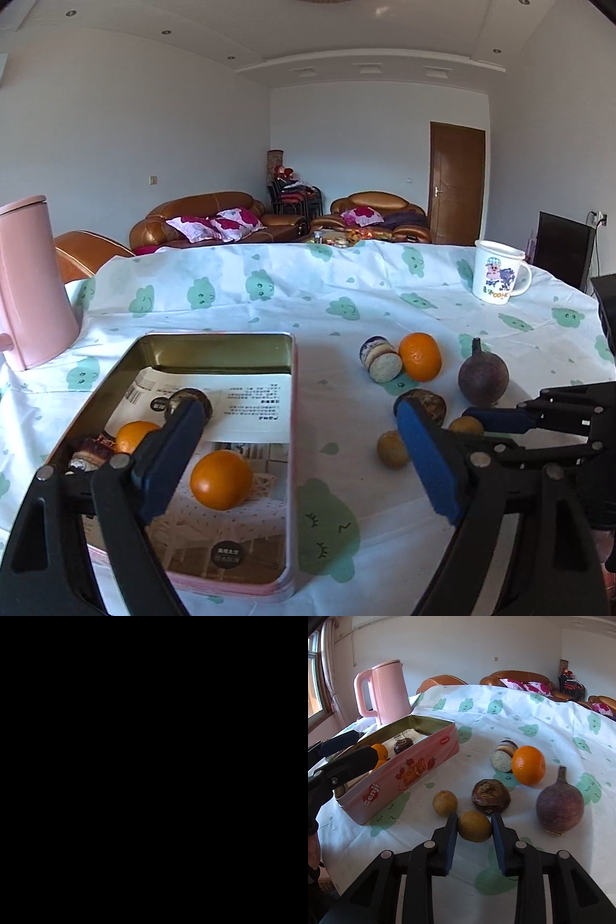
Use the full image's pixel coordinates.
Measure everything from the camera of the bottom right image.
| the cut fruit seen at <501, 757> depth from viewpoint | 17.8 cm |
| the dark brown fruit seen at <490, 796> / the spot at pixel <505, 737> distance | 16.5 cm |
| camera depth of the pink tin seen at <415, 767> | 18.3 cm |
| the purple fruit seen at <559, 805> depth | 9.5 cm |
| range the pink tin seen at <415, 767> to the cut fruit seen at <501, 757> | 11.1 cm |
| dist the purple fruit seen at <559, 805> to the spot at pixel <491, 774> | 10.3 cm |
| the dark brown fruit seen at <490, 796> depth | 13.4 cm |
